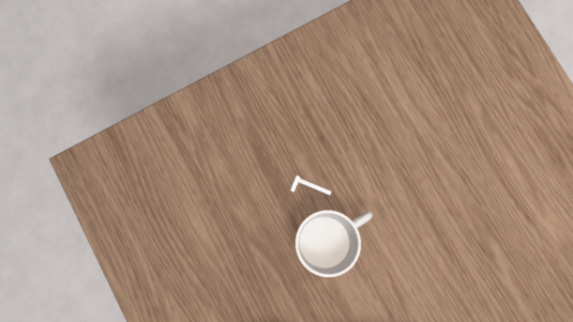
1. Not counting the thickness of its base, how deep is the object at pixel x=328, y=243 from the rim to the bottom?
~2.9 inches
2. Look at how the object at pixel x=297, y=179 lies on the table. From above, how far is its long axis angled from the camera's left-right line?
~23 deg
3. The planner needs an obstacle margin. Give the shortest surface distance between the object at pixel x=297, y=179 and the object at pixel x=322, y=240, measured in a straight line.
~1.1 inches
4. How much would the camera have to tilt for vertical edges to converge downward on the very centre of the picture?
~6 deg
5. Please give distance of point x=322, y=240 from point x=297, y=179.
~3.7 inches
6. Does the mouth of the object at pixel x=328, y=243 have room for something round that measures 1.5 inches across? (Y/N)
Y
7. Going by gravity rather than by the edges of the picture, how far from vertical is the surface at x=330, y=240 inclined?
~90 deg
